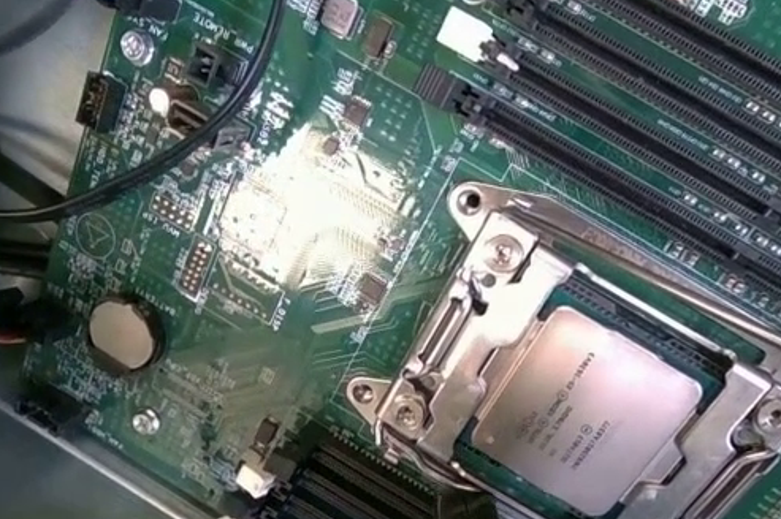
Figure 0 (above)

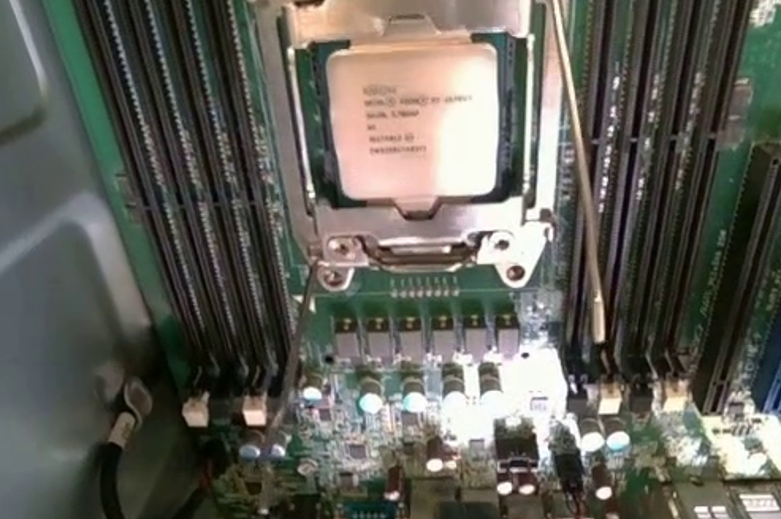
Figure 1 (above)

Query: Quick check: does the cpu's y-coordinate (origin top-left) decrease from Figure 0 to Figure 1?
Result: yes
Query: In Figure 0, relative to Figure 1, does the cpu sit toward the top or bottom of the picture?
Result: bottom
